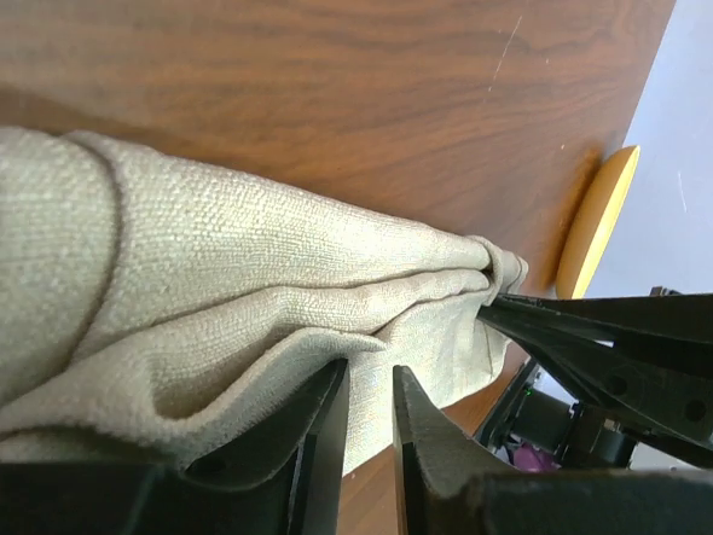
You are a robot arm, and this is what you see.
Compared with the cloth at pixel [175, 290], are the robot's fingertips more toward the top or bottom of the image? bottom
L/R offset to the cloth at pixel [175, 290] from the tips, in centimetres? left: 3.1
